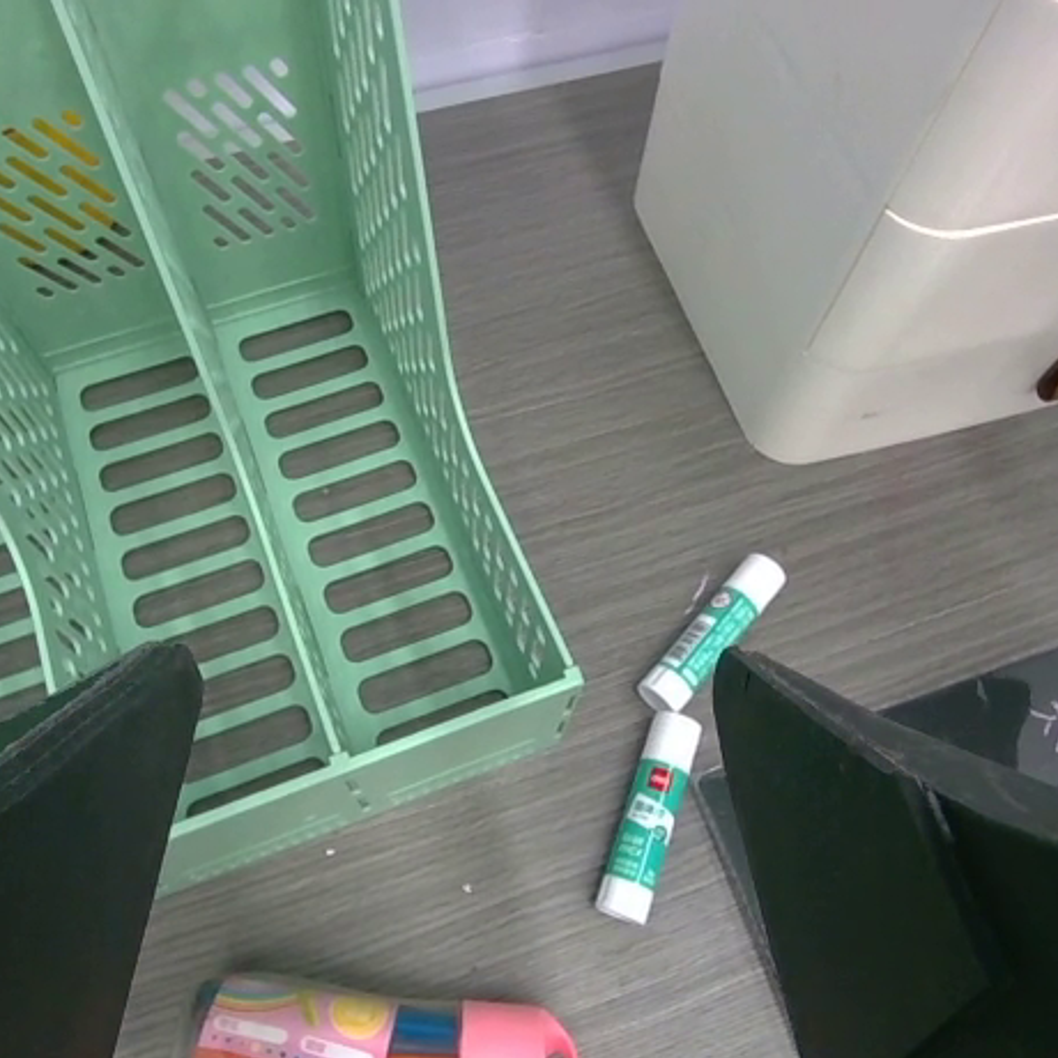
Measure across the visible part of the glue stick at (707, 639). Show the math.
Physical span ≈ 8.3 cm
Edge pixels: (651, 707), (774, 562)
Span in pixels = √((774 − 651)² + (707 − 562)²) = 190 px
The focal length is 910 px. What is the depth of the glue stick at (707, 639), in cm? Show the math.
Distance = focal length × physical span ÷ span in pixels = 910 × 8.3 ÷ 190 = 39.8 cm
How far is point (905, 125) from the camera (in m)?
0.272
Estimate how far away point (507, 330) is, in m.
0.459
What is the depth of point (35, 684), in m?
0.377
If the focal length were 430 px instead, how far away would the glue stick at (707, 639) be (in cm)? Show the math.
Distance = focal length × physical span ÷ span in pixels = 430 × 8.3 ÷ 190 = 18.8 cm
